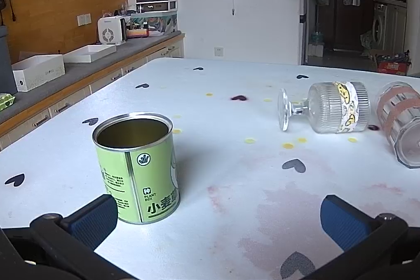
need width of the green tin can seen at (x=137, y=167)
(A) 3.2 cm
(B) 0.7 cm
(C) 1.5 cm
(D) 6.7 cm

(D)

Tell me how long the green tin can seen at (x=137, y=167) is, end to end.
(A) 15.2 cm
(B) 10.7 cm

(B)

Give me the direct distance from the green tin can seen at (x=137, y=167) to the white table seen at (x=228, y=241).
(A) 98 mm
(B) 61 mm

(A)

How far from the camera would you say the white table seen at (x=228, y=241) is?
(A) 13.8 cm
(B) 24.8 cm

(B)

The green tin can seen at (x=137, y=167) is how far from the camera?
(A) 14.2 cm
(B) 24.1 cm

(B)

